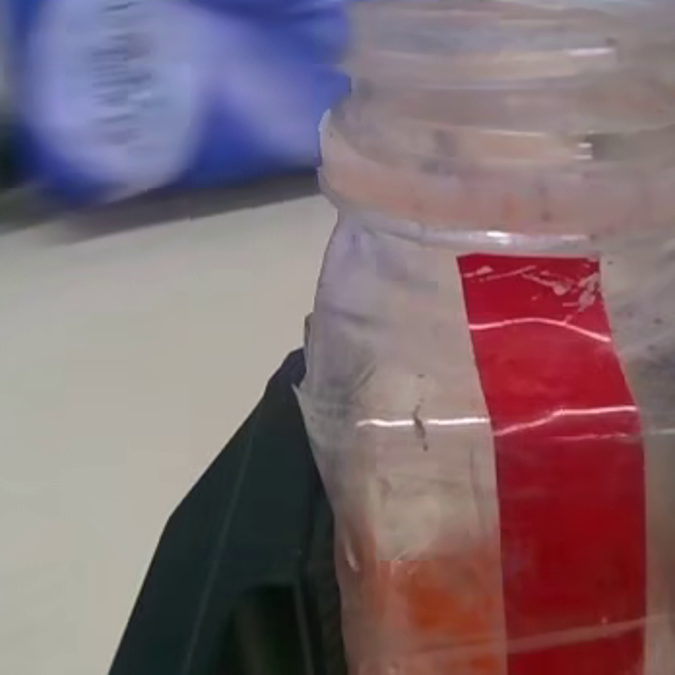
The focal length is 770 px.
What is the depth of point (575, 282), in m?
0.067
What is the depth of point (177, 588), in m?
0.060
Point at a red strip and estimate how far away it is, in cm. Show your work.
Pixel: (565, 417)
Opposite edges: (499, 500), (644, 484)
Span in the image = √((644 - 499)² + (500 - 484)²) = 146 px
Real span ≈ 1.1 cm
Distance from the camera = focal length × real span / span in the image = 770 × 1.1 / 146 = 5.8 cm
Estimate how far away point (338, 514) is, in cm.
6.6
